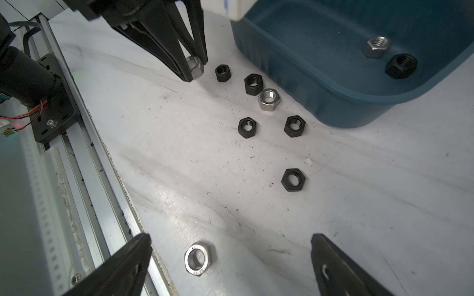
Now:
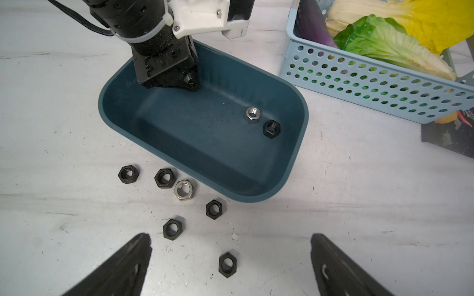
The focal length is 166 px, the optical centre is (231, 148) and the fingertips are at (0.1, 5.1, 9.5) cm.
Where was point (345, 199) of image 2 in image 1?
out of view
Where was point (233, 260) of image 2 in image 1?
[300, 180]
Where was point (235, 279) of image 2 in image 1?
[296, 199]
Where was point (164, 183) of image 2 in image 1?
[251, 86]
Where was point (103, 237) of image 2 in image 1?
[189, 114]
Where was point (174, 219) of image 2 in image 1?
[251, 119]
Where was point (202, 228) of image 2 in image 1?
[275, 140]
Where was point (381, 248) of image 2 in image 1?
out of view
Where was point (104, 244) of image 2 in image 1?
[188, 119]
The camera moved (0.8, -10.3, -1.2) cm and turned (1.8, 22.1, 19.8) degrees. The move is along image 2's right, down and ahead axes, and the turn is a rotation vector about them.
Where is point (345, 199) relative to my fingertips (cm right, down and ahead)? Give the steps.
In image 1: out of view, so can't triangulate
Estimated depth ≈ 23.7 cm
Right of the camera ≈ 16.4 cm
Down from the camera ≈ 6.8 cm
Offset = (right, down, depth) − fingertips = (16.4, 6.8, 23.7) − (0.1, 5.1, 9.5) = (16.3, 1.7, 14.2) cm
Between the fingers? no
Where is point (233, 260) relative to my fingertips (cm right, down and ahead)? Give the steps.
In image 1: (300, 180)
Lens distortion: small
Without the rotation = (300, 180) rotated by (-1.8, -22.1, -19.8) degrees = (241, 170)
Shift in y = 170 − 260 = -90 px
Pixels from centre = 170 − 148 = 22 px
Depth = (focal length × move down − pixels from centre × move ahead) / shift = (166 × (-10.3) − 22 × (-1.2)) / (-90) = (-1709.8 − (-26.4)) / (-90) = -1683.4 / (-90) = 18.7 cm
Right of the camera ≈ 0.2 cm
Down from the camera ≈ 11.8 cm
Offset = (right, down, depth) − fingertips = (0.2, 11.8, 18.7) − (0.1, 5.1, 9.5) = (0.1, 6.7, 9.2) cm
Between the fingers? no
